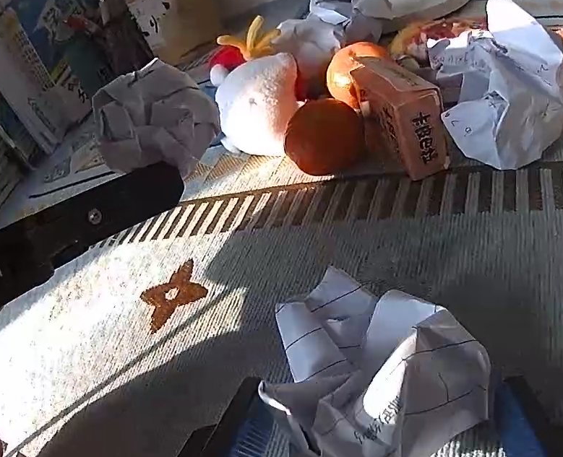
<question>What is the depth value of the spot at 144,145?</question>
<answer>Approximately 165mm.</answer>
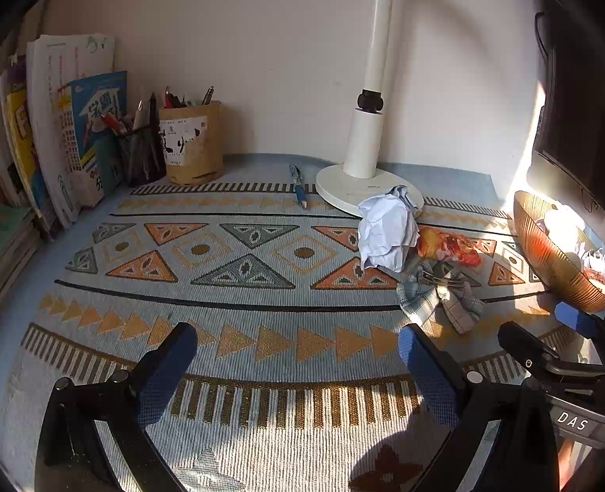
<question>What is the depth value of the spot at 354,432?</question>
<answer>Approximately 107mm.</answer>
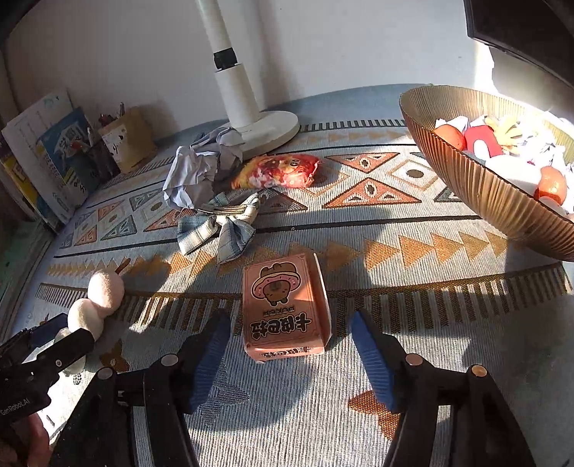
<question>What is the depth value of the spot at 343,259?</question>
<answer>Approximately 158mm.</answer>
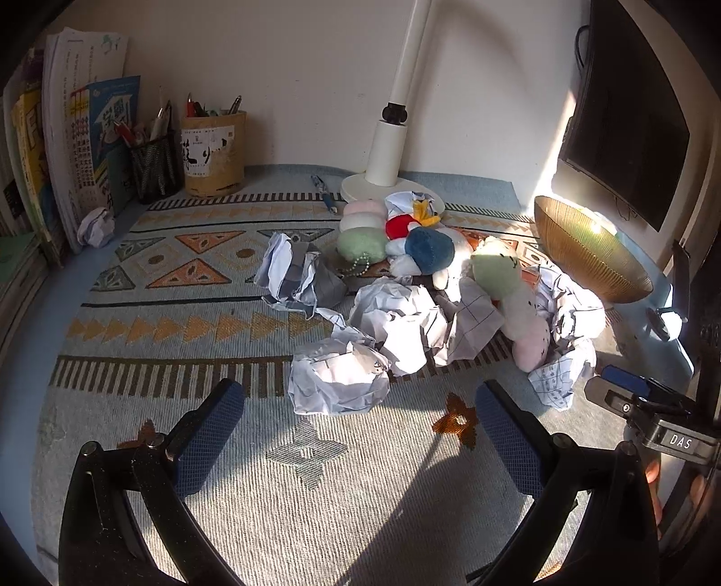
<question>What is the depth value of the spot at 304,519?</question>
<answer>Approximately 108mm.</answer>
